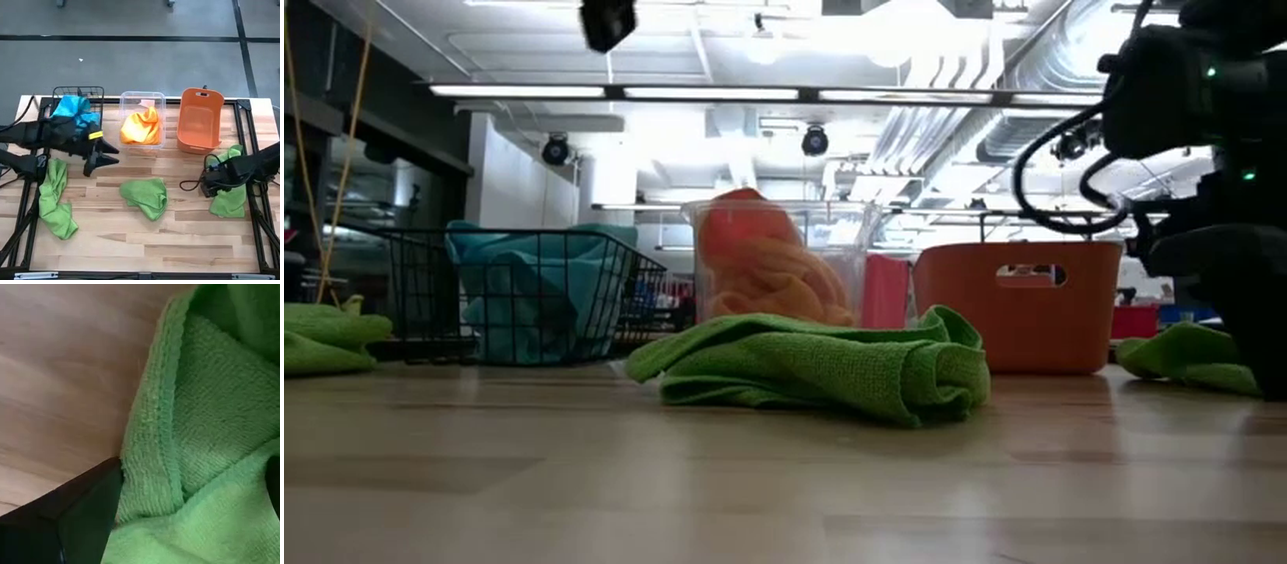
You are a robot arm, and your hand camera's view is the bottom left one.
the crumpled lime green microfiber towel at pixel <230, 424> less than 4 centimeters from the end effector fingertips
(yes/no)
Yes.
